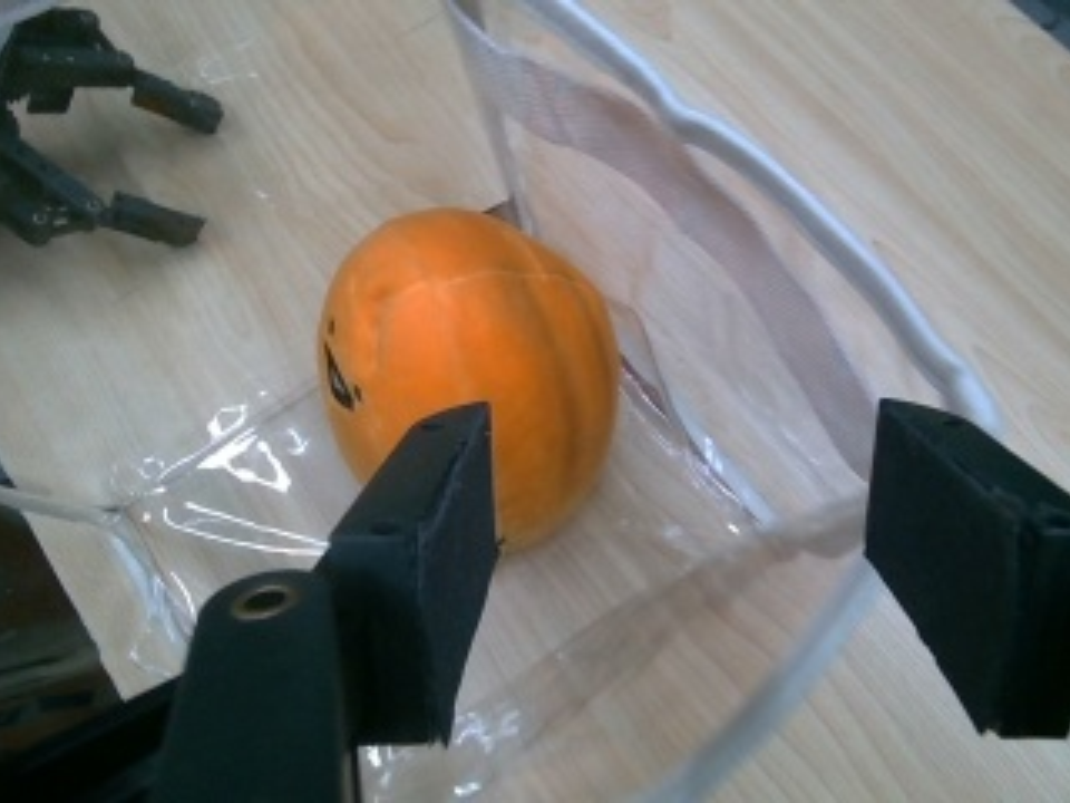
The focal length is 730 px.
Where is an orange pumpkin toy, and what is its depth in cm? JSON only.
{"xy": [466, 366], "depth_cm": 22.9}
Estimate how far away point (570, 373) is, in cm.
25.3
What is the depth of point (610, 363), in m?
0.278
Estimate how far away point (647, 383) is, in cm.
36.1
